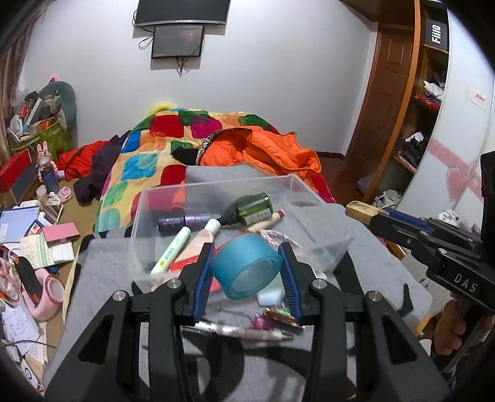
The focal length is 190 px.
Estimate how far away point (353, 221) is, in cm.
36.1
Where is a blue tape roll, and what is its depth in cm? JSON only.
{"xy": [245, 267], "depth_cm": 9.2}
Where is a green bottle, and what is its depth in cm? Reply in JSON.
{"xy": [252, 207], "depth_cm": 29.6}
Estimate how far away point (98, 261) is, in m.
0.206
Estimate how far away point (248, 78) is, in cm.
146.0
